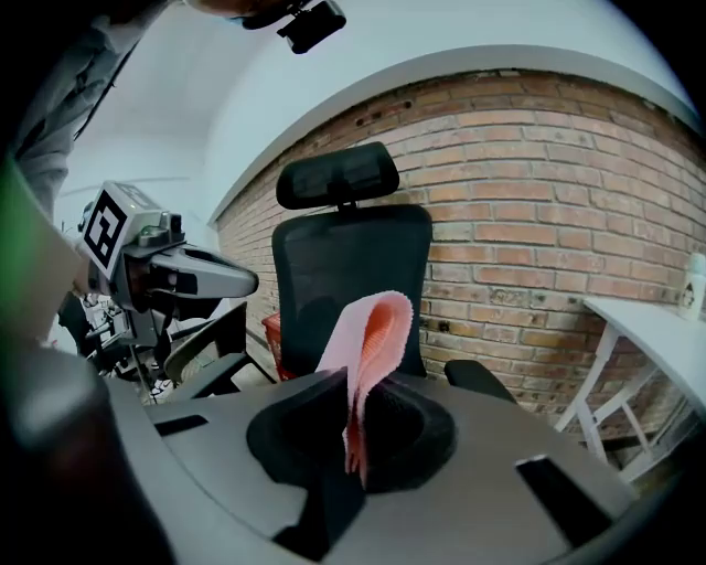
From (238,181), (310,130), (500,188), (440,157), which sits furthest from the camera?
(238,181)

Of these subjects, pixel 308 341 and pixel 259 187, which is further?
pixel 259 187

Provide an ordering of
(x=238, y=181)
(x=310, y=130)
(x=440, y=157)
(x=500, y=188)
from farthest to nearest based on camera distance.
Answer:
(x=238, y=181) → (x=310, y=130) → (x=440, y=157) → (x=500, y=188)

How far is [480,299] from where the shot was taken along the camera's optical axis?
436 mm

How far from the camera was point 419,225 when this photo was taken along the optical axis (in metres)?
0.46

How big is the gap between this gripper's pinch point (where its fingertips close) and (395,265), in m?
0.40

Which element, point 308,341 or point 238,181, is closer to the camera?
point 308,341

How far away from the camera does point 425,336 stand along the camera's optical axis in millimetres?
562

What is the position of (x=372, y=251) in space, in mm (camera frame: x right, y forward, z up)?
(49, 496, 100)

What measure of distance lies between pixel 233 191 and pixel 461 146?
5.043 ft

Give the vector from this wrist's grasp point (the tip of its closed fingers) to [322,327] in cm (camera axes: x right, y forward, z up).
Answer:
(-9.8, 40.3, -8.3)

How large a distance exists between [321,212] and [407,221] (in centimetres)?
42.4

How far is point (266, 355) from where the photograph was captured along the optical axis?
1.55m

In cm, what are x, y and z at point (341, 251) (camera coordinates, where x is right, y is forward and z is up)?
(-4.6, 51.5, 10.3)

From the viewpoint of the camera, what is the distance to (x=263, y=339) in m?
1.50

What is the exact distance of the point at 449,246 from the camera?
18.09 inches

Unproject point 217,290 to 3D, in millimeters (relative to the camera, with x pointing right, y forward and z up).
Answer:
(-133, 133, -7)

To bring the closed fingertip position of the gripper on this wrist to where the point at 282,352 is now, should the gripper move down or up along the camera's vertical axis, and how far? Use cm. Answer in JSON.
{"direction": "down", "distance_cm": 18.5}

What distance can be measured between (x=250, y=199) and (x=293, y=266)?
3.383 ft

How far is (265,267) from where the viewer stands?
1.13 metres

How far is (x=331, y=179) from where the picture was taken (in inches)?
17.37

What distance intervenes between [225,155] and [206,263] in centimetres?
163.8

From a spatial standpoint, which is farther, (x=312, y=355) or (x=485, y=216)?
(x=312, y=355)

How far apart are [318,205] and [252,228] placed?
3.205 ft

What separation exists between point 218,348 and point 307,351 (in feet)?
1.43

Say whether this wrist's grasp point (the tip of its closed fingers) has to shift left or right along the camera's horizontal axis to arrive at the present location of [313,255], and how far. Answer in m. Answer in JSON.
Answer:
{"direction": "left", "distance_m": 0.131}

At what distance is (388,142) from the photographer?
48.0 cm
